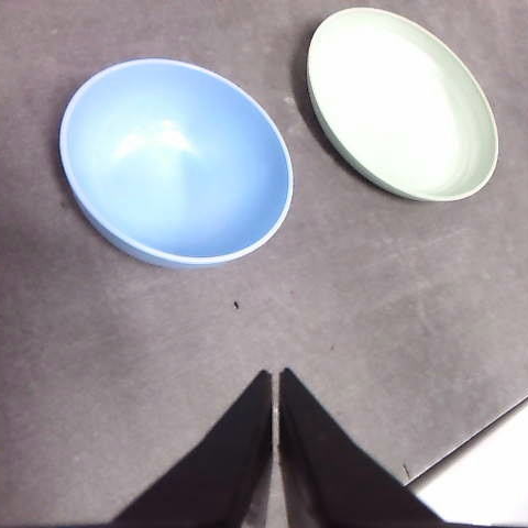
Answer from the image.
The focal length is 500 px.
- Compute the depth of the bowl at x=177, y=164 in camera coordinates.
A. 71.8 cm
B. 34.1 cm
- B. 34.1 cm
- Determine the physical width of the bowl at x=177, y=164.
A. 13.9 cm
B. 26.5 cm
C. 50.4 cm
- A. 13.9 cm
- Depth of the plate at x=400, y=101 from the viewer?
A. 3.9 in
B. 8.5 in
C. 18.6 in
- C. 18.6 in
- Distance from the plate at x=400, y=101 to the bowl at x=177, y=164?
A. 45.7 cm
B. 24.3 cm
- B. 24.3 cm
